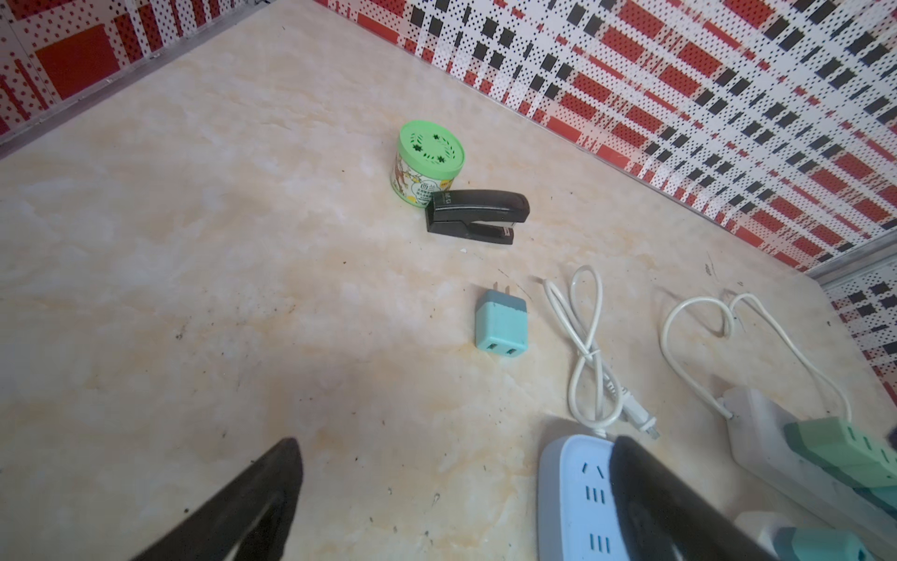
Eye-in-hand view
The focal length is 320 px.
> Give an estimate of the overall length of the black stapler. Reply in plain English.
The physical length of the black stapler comes to roughly 10.2 centimetres.
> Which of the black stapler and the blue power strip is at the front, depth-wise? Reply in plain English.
Of the black stapler and the blue power strip, the shallower in depth is the blue power strip.
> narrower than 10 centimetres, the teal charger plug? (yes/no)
Yes
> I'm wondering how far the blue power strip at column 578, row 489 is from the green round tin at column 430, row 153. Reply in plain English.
The distance separating the green round tin and the blue power strip is roughly 28.6 centimetres.
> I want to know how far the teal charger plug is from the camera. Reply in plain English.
The camera sees the teal charger plug at a depth of 26.7 centimetres.
